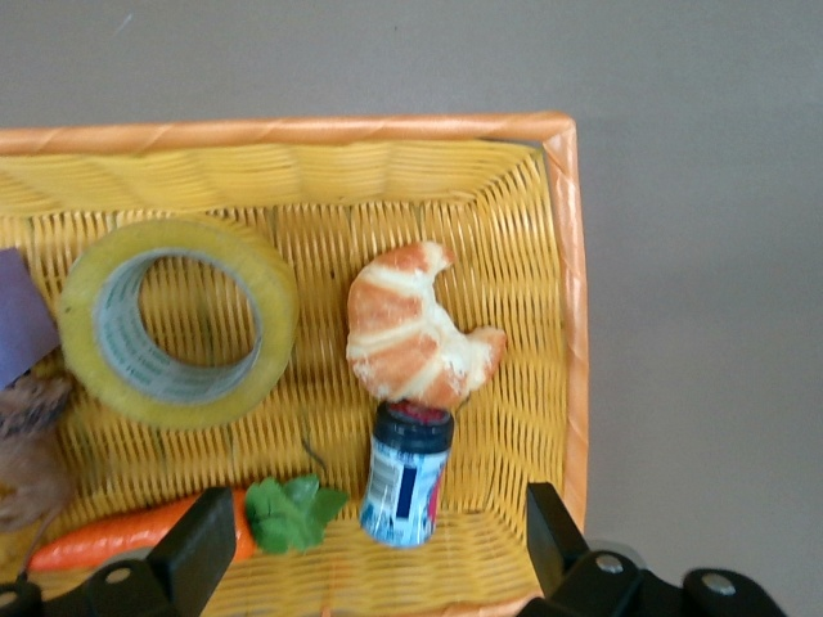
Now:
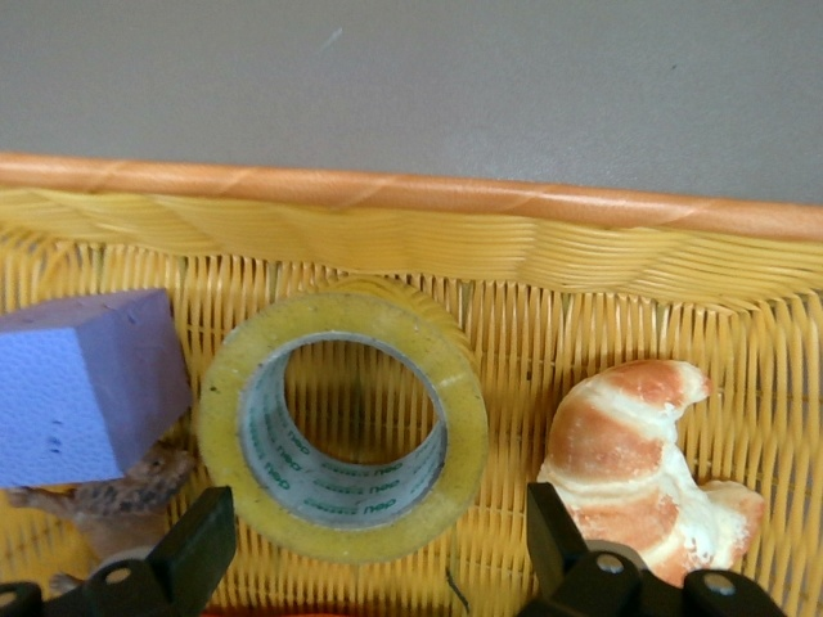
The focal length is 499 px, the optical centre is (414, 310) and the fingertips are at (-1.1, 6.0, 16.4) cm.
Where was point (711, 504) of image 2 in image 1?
[468, 341]
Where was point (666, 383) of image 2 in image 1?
[413, 255]
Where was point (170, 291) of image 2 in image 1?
[22, 249]
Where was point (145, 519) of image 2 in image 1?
[35, 441]
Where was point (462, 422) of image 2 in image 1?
[267, 303]
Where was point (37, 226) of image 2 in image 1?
out of view
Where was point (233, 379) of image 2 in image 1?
[83, 300]
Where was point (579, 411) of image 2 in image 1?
[358, 286]
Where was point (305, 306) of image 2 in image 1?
[130, 233]
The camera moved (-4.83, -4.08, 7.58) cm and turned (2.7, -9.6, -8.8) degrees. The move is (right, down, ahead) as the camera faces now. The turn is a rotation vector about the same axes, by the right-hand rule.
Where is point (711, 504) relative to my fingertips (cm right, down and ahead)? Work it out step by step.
In image 1: (468, 341)
Lens distortion: small
With the camera's turn undone = (468, 341) rotated by (-2.7, 9.6, 8.8) degrees = (548, 381)
Disparity in x = 548 - 711 = -163 px
Pixels from centre = 548 - 414 = 134 px
Depth = (focal length · move right - pixels from centre · move ahead) / disparity = (499 · (-4.83) - 134 · 7.58) / (-163) = (-2410.17 - 1015.72) / (-163) = -3425.89 / (-163) = 21.0 cm
Right of the camera ≈ 12.7 cm
Down from the camera ≈ 8.3 cm
From the fingertips = (right, down, depth) - fingertips = (12.7, 8.3, 21.0) - (-1.1, 6.0, 16.4) = (13.8, 2.3, 4.6) cm
Between the fingers? no
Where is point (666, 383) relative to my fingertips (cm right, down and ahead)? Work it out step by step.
In image 1: (413, 255)
Lens distortion: small
With the camera's turn undone = (413, 255) rotated by (-2.7, 9.6, 8.8) degrees = (504, 285)
Disparity in x = 504 - 666 = -162 px
Pixels from centre = 504 - 414 = 90 px
Depth = (focal length · move right - pixels from centre · move ahead) / disparity = (499 · (-4.83) - 90 · 7.58) / (-162) = (-2410.17 - 682.2) / (-162) = -3092.37 / (-162) = 19.1 cm
Right of the camera = (x - centre x) · depth / focal length = (666 - 414) · 19.1 / 499 = 9.6 cm
Down from the camera = (y - centre y) · depth / focal length = (383 - 310) · 19.1 / 499 = 2.8 cm
From the fingertips = (right, down, depth) - fingertips = (9.6, 2.8, 19.1) - (-1.1, 6.0, 16.4) = (10.7, -3.2, 2.7) cm
Between the fingers? no
